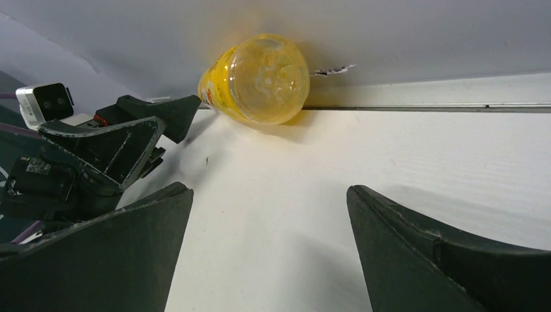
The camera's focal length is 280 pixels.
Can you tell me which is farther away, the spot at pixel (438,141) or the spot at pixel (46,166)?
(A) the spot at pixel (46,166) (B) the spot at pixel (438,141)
A
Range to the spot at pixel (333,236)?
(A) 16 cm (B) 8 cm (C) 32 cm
A
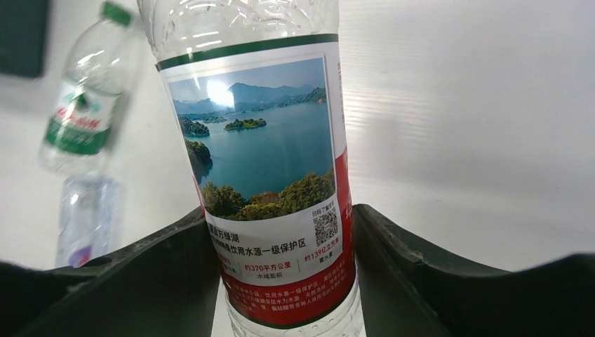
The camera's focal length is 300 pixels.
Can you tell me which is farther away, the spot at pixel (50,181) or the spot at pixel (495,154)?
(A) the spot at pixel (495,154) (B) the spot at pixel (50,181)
B
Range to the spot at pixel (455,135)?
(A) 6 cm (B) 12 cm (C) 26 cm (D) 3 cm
C
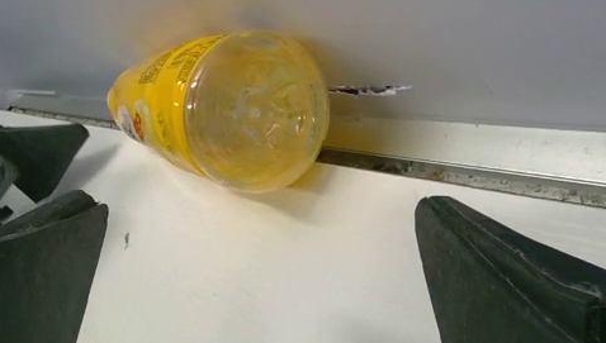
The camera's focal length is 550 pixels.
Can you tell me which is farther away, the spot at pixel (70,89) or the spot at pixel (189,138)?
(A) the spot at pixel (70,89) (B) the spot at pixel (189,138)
A
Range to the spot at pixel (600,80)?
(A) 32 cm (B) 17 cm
B
